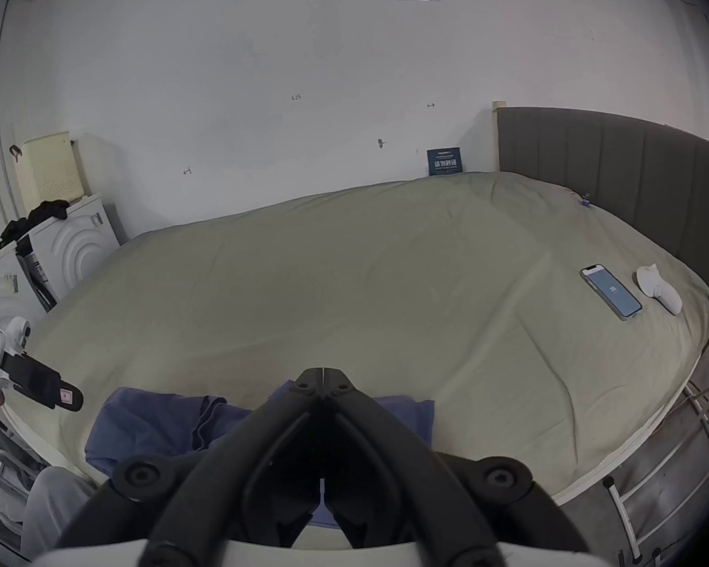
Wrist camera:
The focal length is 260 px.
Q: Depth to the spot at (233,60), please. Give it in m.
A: 0.785 m or so.
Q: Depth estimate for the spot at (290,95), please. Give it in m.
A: The depth is 0.918 m.
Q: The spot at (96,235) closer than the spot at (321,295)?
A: no
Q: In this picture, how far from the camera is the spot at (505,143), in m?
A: 0.940 m or so.
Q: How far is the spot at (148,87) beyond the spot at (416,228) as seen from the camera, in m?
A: The gap is 0.126 m.
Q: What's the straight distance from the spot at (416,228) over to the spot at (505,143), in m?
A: Roughly 0.783 m in a straight line.
